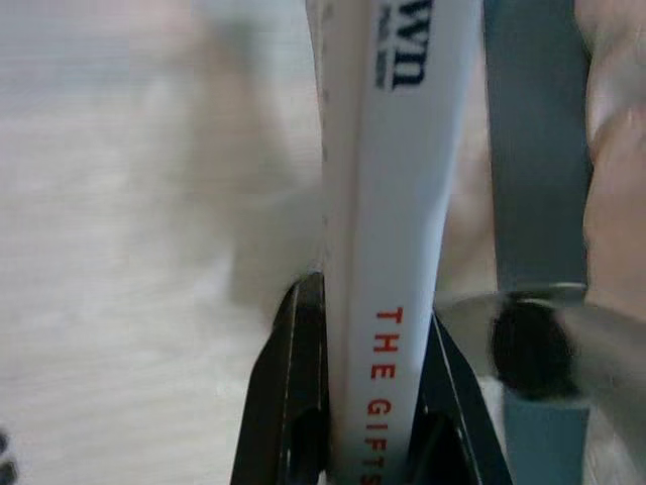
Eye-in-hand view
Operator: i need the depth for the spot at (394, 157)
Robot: The depth is 52 millimeters.
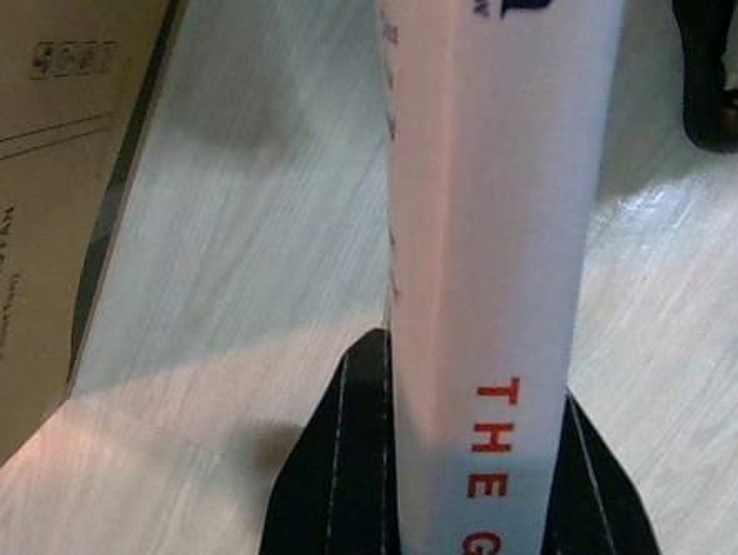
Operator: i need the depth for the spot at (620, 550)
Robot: The depth is 67 millimeters.
